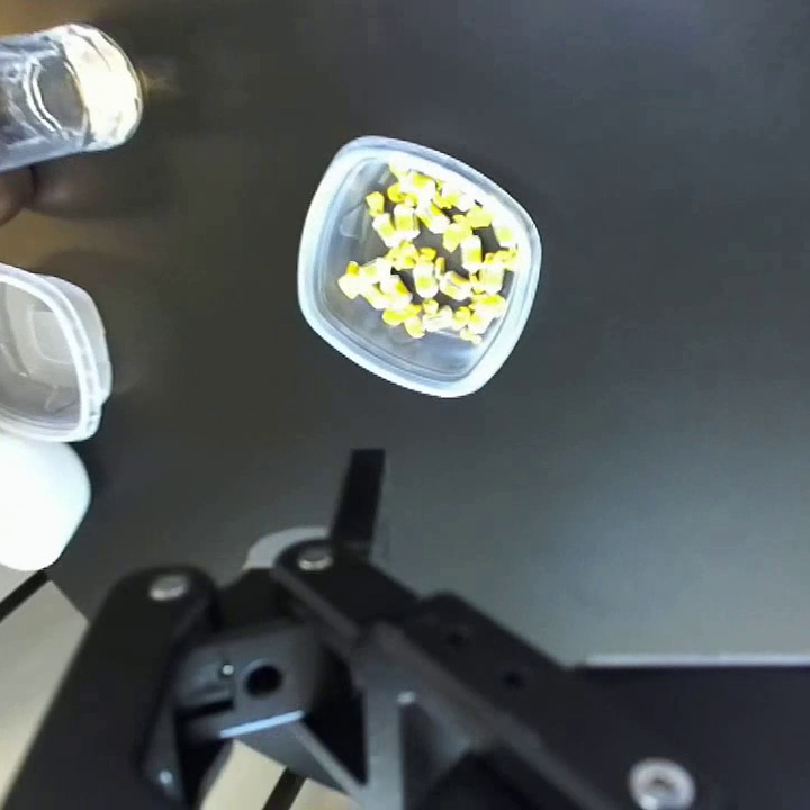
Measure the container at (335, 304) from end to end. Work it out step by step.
Physical span ≈ 18.3 cm
Edges: (306, 215), (526, 319)
Span in the image = √((526 − 306)² + (319 − 215)²) = 243 px
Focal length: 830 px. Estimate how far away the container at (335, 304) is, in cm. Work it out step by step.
Distance from the camera = focal length × physical span ÷ span in the image = 830 × 18.3 ÷ 243 = 62.5 cm
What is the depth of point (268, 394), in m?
0.776
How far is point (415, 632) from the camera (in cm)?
9.2
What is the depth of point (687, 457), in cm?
65.3
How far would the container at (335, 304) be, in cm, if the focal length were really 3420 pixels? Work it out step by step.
Distance from the camera = focal length × physical span ÷ span in the image = 3420 × 18.3 ÷ 243 = 257.6 cm
